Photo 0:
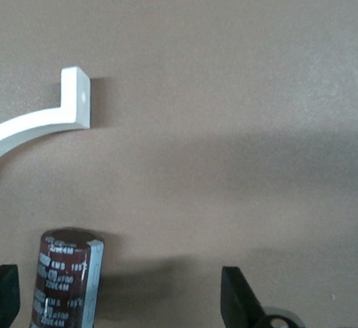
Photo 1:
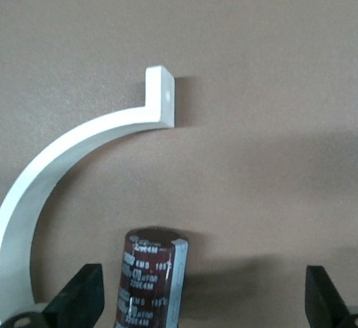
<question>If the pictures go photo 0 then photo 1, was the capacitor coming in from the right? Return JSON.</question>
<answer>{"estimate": "no"}</answer>
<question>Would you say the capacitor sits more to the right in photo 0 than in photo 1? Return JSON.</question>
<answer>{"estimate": "no"}</answer>
